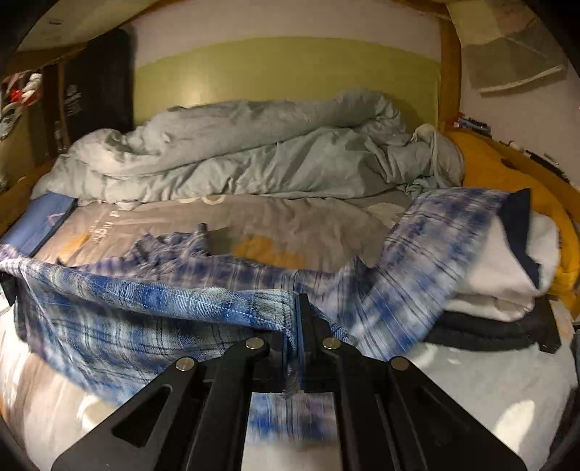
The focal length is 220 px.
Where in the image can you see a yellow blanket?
(507, 174)

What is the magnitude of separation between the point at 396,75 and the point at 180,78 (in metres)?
0.952

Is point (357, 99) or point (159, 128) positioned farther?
point (357, 99)

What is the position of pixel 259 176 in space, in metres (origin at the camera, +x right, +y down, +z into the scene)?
(-0.078, -0.170, 0.560)

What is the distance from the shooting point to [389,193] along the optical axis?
2.035 ft

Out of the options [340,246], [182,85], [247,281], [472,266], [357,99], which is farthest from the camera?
[182,85]

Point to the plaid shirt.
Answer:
(163, 300)

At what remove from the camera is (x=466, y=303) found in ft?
0.691

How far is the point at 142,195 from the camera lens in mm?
575

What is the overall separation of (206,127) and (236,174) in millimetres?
182

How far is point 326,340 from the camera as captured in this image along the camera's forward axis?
80 millimetres

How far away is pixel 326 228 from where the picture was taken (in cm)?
47.5

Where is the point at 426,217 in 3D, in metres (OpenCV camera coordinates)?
(0.202, -0.036, 0.283)

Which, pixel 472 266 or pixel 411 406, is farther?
pixel 472 266

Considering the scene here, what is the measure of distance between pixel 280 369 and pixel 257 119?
62.8 cm

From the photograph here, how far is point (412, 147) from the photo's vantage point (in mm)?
591

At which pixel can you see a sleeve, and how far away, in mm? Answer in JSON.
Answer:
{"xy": [435, 253], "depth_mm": 224}

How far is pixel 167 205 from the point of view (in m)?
0.574

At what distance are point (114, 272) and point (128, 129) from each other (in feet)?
2.847

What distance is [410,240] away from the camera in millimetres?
279
